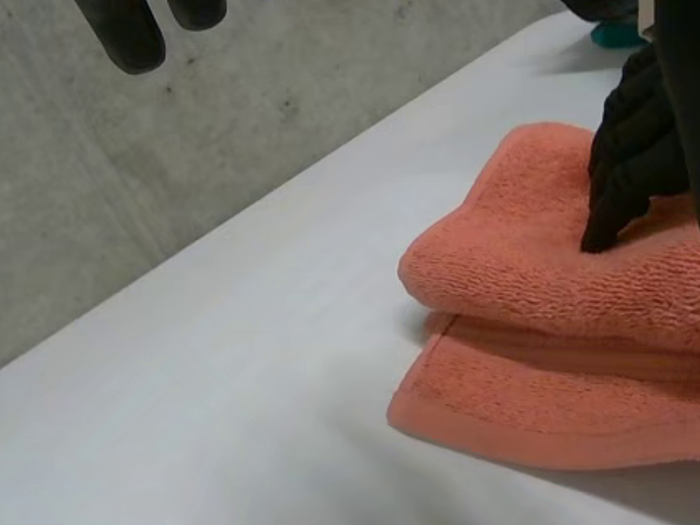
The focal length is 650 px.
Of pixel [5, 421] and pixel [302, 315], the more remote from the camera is pixel [5, 421].
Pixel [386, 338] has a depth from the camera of 15.0 inches.
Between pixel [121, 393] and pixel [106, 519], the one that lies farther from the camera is pixel [121, 393].
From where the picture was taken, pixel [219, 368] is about 17.4 inches away.
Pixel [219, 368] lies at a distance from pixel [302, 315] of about 2.5 inches.
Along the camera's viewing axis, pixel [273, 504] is 12.2 inches out.
